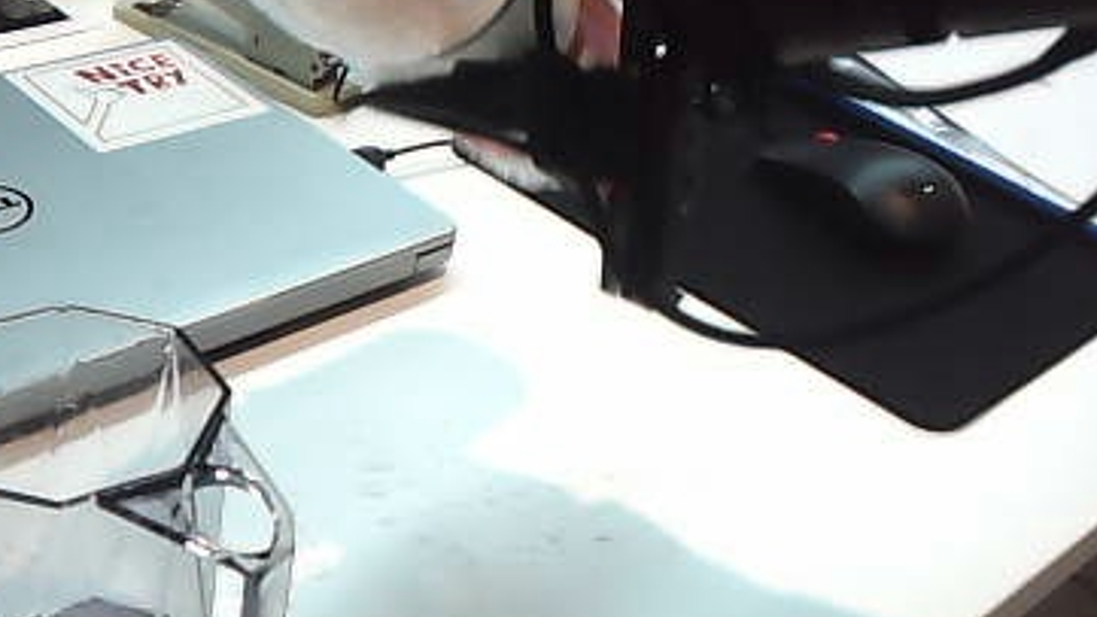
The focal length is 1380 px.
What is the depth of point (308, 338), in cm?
54.2
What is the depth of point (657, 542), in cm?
46.8
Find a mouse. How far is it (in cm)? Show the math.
Pixel: (885, 193)
Opposite edges: (760, 152), (968, 221)
Size in the image = sqrt((968 - 760)^2 + (221 - 152)^2) = 219 px
Real size: about 10.2 cm
Distance = focal length * real size / size in the image = 1380 * 10.2 / 219 = 64.3 cm
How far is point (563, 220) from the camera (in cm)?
63.6
